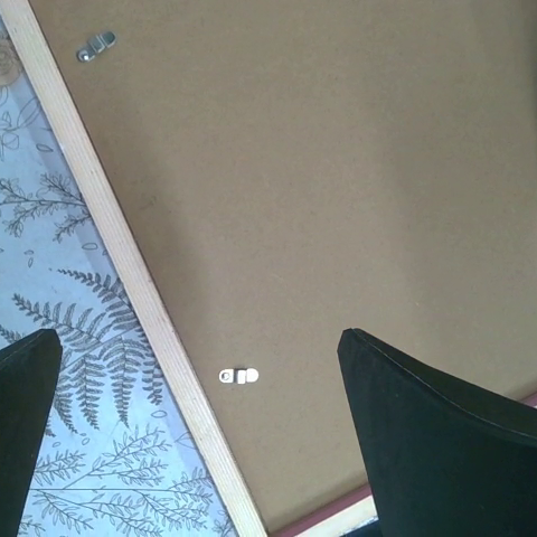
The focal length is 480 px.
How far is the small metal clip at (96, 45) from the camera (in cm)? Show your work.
True span ~ 2.4 cm
Endpoints: (77, 58), (113, 34)
Span in the image = sqrt((113 - 77)**2 + (58 - 34)**2) = 43 px
Depth = focal length * true span / span in the image = 480 * 2.4 / 43 = 26.8 cm
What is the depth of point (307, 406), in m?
0.309
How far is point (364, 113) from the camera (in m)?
0.294
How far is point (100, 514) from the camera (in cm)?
29.3
